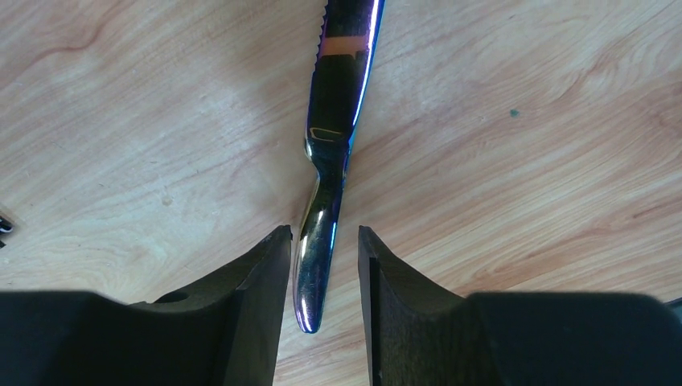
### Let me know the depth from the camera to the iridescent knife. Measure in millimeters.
Roughly 116 mm

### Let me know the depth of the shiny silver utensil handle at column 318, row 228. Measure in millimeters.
Roughly 151 mm

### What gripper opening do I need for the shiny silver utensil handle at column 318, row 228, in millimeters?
Roughly 16 mm

